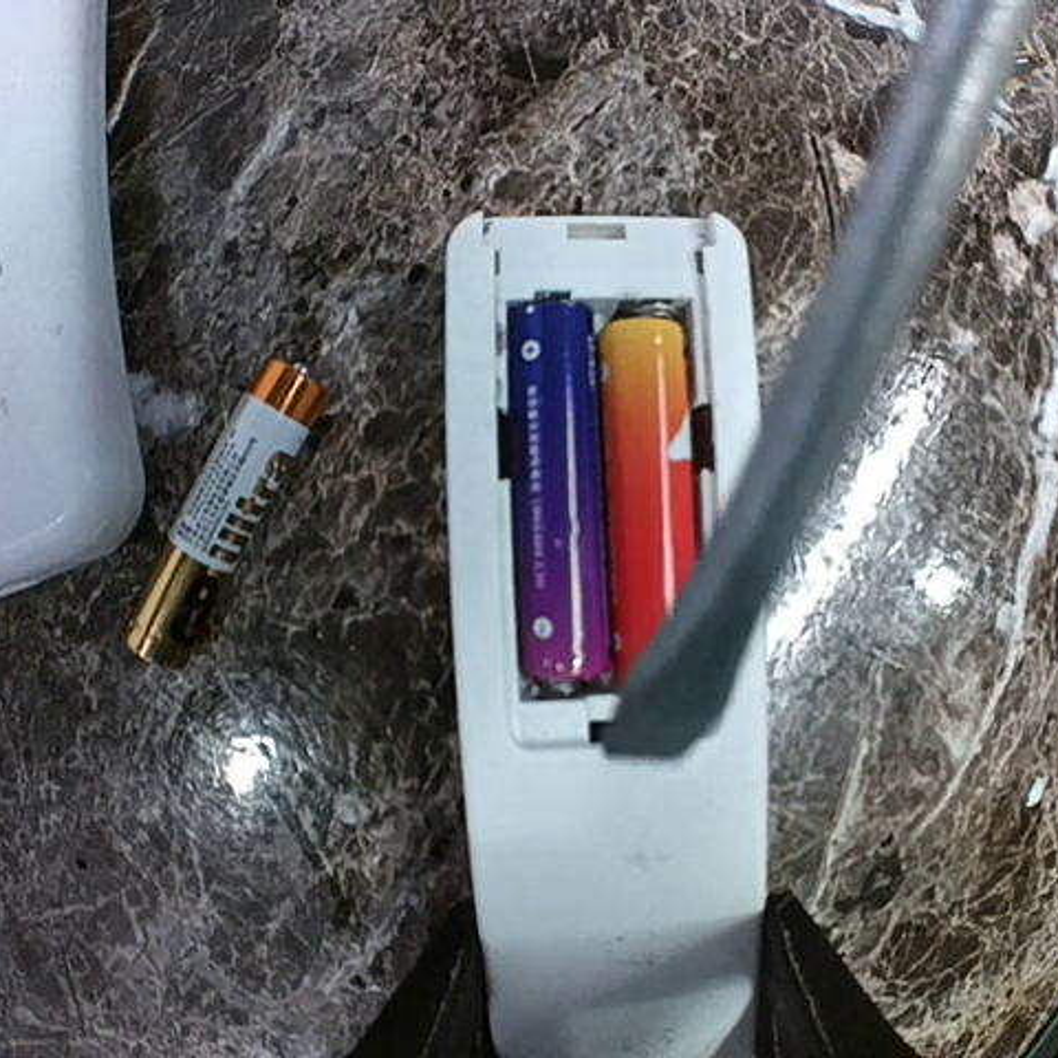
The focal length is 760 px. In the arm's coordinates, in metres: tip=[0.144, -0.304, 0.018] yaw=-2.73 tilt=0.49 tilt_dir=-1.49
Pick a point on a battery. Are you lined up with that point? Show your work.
Battery: at (552, 373)
Where the gripper would land: (627, 932)
Error right in the picture ≈ -0.009 m
Error up in the picture ≈ 0.072 m
Picture right, in the arm's axes = (cos(yaw), sin(yaw)) = (cos(-2.73), sin(-2.73)) = (-0.916, -0.400)
Picture up, in the arm's axes = (-sin(yaw), cos(yaw)) = (0.400, -0.916)
Move = error right · picture right + error up · picture up = -0.009 · (-0.916, -0.400) + 0.072 · (0.400, -0.916) = (0.037, -0.062) m
New position = tip + move = (0.144, -0.304) + (0.037, -0.062) = (0.181, -0.366) m
Distance to move = √(0.037² + (-0.062)²) = 0.072 m
Lined up (within 0.02 m)? 0.072 ≥ 0.02, so no
